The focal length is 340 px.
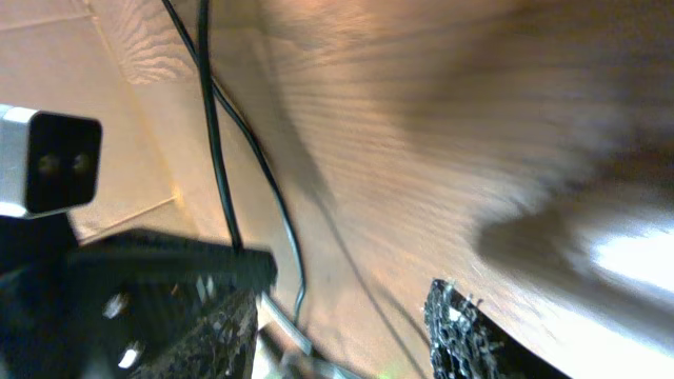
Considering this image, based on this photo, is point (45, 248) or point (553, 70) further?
point (45, 248)

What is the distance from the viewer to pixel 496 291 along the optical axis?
0.319 ft

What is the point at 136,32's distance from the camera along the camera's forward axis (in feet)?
1.155

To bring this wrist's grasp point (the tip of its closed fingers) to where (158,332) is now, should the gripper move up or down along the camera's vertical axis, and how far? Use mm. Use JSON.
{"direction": "down", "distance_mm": 27}

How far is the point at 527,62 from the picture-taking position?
0.212 feet

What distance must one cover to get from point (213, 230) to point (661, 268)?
0.534 metres

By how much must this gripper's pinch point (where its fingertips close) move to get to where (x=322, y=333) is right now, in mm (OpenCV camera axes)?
(-9, 81, 176)

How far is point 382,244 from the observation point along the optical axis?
0.137 metres

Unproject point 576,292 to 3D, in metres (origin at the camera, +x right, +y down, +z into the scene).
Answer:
(0.055, 0.024, 0.077)

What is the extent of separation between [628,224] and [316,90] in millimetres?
99

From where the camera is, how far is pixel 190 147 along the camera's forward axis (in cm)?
39.2

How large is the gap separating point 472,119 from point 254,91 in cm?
12.3

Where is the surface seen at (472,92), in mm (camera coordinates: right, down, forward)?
(31, -22, 77)

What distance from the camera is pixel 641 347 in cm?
7.1

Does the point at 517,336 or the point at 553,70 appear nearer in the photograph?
the point at 553,70

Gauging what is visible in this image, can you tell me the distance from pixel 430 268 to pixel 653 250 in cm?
6.4

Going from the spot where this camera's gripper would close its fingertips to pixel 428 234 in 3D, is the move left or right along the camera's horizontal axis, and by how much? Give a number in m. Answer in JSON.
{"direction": "right", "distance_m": 0.031}

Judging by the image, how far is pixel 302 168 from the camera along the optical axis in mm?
167

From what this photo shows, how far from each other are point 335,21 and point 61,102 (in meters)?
0.718

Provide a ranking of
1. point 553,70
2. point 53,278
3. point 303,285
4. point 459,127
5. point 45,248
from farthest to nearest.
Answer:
point 303,285, point 45,248, point 53,278, point 459,127, point 553,70

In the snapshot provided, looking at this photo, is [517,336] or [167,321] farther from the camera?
[167,321]

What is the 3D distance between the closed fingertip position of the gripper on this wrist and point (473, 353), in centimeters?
4.2

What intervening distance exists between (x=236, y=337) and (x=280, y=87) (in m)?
0.107

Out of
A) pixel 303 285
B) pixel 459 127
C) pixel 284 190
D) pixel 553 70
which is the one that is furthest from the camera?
pixel 303 285

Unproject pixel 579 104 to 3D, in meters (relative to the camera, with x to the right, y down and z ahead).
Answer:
(0.044, -0.015, 0.061)

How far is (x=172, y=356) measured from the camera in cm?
5.9

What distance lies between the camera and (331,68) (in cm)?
11.5
